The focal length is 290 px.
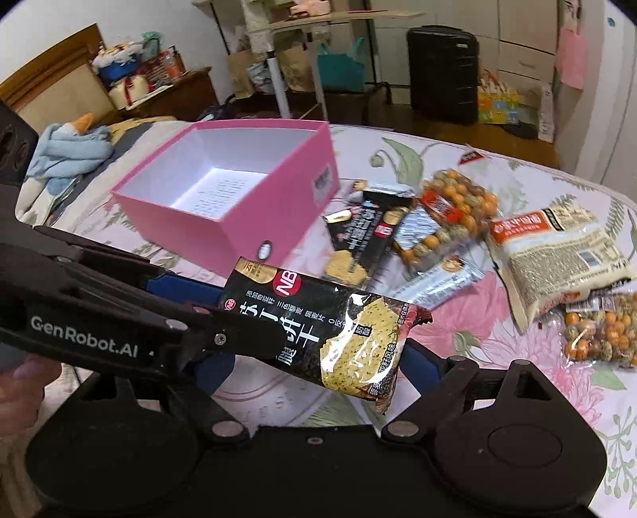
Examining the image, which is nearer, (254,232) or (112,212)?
(254,232)

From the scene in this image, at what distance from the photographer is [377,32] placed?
1.190 metres

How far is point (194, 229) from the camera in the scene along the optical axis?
11.54 inches

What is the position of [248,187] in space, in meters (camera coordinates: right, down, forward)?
(-0.109, -0.147, 0.468)

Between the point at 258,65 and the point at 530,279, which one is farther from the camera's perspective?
the point at 258,65

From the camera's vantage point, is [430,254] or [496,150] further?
[496,150]

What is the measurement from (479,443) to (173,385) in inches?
3.27

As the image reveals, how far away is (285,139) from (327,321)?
0.341 meters

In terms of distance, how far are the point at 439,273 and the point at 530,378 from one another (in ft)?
0.673

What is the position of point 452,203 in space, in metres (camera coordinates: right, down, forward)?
(0.154, -0.083, 0.301)

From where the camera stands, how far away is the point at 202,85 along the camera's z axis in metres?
1.158

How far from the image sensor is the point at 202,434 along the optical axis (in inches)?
2.18

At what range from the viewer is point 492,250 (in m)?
0.297

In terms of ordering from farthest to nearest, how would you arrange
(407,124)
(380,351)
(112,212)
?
1. (407,124)
2. (112,212)
3. (380,351)

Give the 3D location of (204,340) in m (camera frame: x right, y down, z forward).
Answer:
(-0.039, 0.022, 0.100)

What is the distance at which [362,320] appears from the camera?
5.61 inches

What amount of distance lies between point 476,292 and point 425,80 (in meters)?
1.427

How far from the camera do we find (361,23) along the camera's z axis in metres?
1.183

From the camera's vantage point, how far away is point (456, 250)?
315 mm

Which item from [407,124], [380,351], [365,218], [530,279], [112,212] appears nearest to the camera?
[380,351]

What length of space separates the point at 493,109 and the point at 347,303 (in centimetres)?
170.8

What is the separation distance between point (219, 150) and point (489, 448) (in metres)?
0.561

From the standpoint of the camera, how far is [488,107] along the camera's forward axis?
47.98 inches
